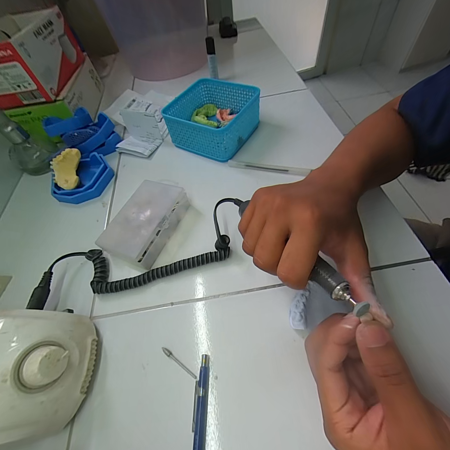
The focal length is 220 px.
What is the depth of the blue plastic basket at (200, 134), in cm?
39.6
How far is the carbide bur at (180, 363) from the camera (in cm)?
22.5
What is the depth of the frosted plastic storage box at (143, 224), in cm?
30.3
